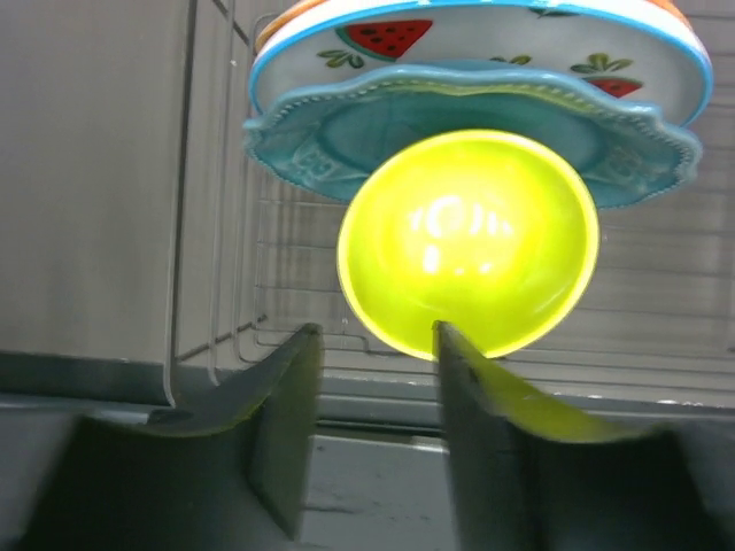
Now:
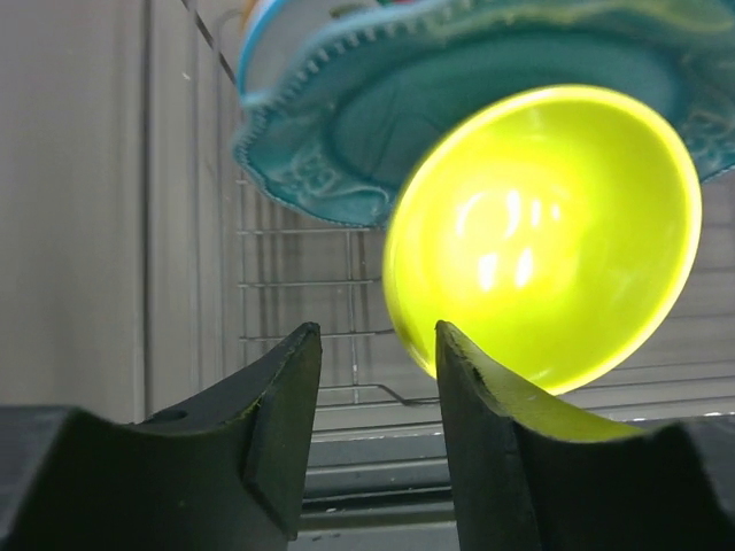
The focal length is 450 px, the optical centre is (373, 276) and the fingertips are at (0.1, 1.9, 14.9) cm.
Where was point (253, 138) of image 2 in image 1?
[256, 145]
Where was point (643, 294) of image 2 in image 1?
[556, 291]
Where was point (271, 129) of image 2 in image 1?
[267, 140]
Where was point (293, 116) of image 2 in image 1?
[283, 133]
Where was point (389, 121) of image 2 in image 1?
[373, 131]
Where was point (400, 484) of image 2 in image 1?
[378, 419]
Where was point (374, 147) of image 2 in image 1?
[367, 147]
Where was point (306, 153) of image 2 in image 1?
[304, 150]
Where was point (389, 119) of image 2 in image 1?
[373, 131]
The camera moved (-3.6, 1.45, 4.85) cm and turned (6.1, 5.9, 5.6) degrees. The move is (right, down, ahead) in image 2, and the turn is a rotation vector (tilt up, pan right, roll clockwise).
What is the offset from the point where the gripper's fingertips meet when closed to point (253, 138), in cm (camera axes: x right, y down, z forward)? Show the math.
Same point in image 1: (256, 145)
Lens distortion: small
With the camera's turn undone = (256, 145) rotated by (-6.1, -5.9, -5.6) degrees = (198, 206)
Parallax in y = 206 - 138 = 68 px
Pixels from centre = 206 - 276 = -70 px
Depth = (focal length × move down - pixels from centre × move ahead) / parallax = (450 × 1.45 - (-70) × 4.85) / 68 = (652.5 - (-339.5)) / 68 = 992 / 68 = 14.6 cm
Right of the camera = (x - centre x) × depth / focal length = (253 - 373) × 14.6 / 450 = -3.9 cm
Down from the camera = (y - centre y) × depth / focal length = (138 - 276) × 14.6 / 450 = -4.5 cm
Offset = (right, down, depth) - fingertips = (-3.9, -4.5, 14.6) - (0.1, 1.9, 14.9) = (-4.0, -6.4, -0.3) cm
Between the fingers? no
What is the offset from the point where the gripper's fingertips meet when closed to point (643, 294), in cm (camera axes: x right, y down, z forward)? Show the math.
Same point in image 1: (556, 291)
Lens distortion: small
With the camera's turn undone = (556, 291) rotated by (-6.1, -5.9, -5.6) degrees = (508, 323)
Parallax in x = 508 - 643 = -135 px
Pixels from centre = 508 - 373 = 135 px
Depth = (focal length × move right - pixels from centre × move ahead) / parallax = (450 × (-3.6) - 135 × 4.85) / (-135) = (-1620 - 654.75) / (-135) = -2274.75 / (-135) = 16.9 cm
Right of the camera ≈ 10.3 cm
Down from the camera ≈ 0.7 cm
Offset = (right, down, depth) - fingertips = (10.3, 0.7, 16.9) - (0.1, 1.9, 14.9) = (10.2, -1.2, 2.0) cm
Between the fingers? no
